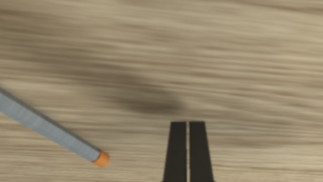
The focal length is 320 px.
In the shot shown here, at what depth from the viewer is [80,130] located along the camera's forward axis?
0.166 m

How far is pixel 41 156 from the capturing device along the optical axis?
196 mm

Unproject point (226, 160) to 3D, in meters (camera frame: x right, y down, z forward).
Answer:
(0.041, 0.044, 0.197)

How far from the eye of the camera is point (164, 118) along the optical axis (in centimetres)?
15.4

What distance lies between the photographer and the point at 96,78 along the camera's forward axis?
12.9 cm

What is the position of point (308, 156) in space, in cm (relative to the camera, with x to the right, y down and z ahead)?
(9.2, 4.1, 19.0)

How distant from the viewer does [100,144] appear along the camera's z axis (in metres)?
0.180

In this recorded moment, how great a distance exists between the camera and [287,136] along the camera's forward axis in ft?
0.550

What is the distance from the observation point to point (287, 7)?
0.095 metres

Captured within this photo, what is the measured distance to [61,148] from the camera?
18.6 cm

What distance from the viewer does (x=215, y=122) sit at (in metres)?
0.157

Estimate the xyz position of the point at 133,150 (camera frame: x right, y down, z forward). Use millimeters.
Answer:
(-16, 35, 187)
